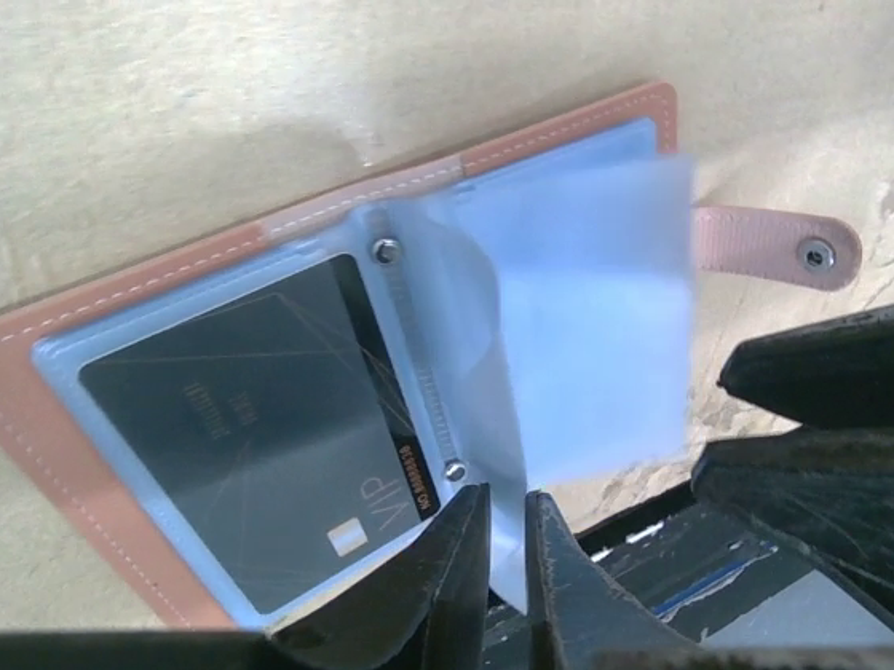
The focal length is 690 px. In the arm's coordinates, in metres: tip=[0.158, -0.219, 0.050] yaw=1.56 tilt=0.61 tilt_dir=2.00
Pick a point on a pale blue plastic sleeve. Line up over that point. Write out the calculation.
Pale blue plastic sleeve: at (575, 327)
Spot straight below the gripper: (431, 412)
Error right in the picture: about 0.042 m
Error up in the picture: about 0.013 m
Picture right, in the arm's axes = (cos(yaw), sin(yaw)) = (cos(1.56), sin(1.56)) = (0.011, 1.000)
Picture up, in the arm's axes = (-sin(yaw), cos(yaw)) = (-1.000, 0.011)
Move = error right * picture right + error up * picture up = 0.042 * (0.011, 1.000) + 0.013 * (-1.000, 0.011) = (-0.013, 0.042) m
New position = tip + move = (0.158, -0.219) + (-0.013, 0.042) = (0.145, -0.177) m
Length of the move = sqrt((-0.013)^2 + 0.042^2) = 0.044 m
Lined up already (within 0.02 m)? 0.044 >= 0.02, so no
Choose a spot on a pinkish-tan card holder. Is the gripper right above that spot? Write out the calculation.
Pinkish-tan card holder: at (15, 418)
Spot straight below the gripper: (431, 412)
Error right in the picture: about -0.081 m
Error up in the picture: about 0.026 m
Picture right, in the arm's axes = (cos(yaw), sin(yaw)) = (cos(1.56), sin(1.56)) = (0.011, 1.000)
Picture up, in the arm's axes = (-sin(yaw), cos(yaw)) = (-1.000, 0.011)
Move = error right * picture right + error up * picture up = -0.081 * (0.011, 1.000) + 0.026 * (-1.000, 0.011) = (-0.027, -0.081) m
New position = tip + move = (0.158, -0.219) + (-0.027, -0.081) = (0.131, -0.300) m
Length of the move = sqrt((-0.027)^2 + (-0.081)^2) = 0.085 m
Lined up (within 0.02 m)? 0.085 >= 0.02, so no
